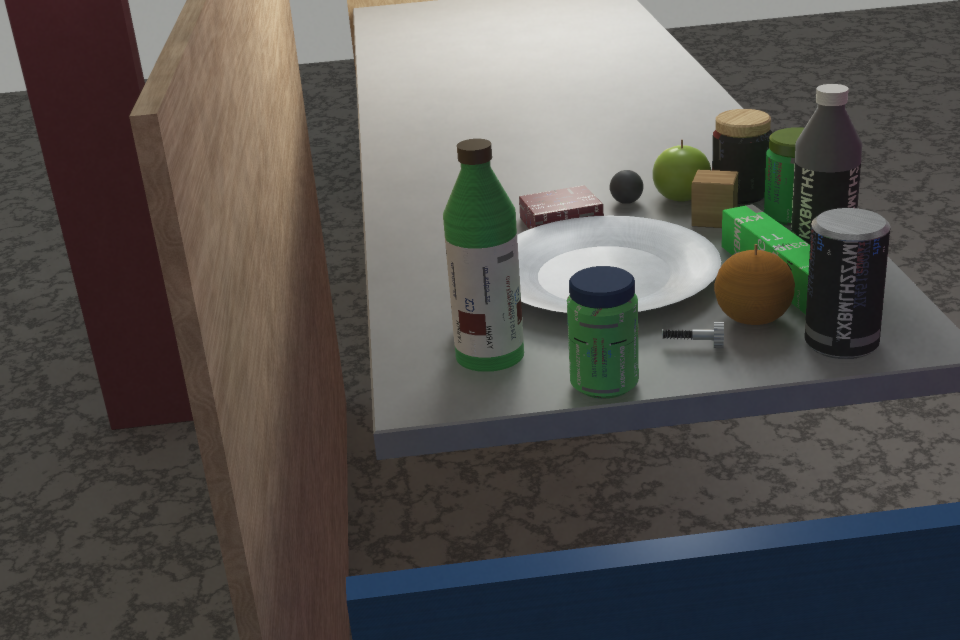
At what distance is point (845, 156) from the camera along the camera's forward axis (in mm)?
1186

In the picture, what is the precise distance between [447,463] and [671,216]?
1.331 metres

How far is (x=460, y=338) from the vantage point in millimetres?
1113

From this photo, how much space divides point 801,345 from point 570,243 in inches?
12.30

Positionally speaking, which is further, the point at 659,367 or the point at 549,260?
the point at 549,260

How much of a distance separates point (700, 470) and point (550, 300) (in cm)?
142.5

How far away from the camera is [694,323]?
1170 millimetres

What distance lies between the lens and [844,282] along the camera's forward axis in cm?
105.2

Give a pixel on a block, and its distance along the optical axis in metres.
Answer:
(713, 196), 1.347 metres

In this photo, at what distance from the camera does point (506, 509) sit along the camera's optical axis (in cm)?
246.7

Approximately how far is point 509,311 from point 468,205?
0.356ft

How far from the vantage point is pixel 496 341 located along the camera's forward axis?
1.102 meters

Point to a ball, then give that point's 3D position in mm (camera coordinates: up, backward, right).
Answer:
(626, 186), at (156, -1419, 171)

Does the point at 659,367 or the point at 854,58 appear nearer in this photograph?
the point at 659,367

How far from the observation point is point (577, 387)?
3.487 feet

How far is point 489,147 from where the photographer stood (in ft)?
3.419

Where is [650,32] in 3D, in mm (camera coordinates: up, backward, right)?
(501, -2119, 297)

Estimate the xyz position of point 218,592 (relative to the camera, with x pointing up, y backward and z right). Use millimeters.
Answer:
(-515, -2300, -494)

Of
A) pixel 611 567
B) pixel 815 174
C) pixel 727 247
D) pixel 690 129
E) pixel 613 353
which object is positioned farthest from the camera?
pixel 690 129
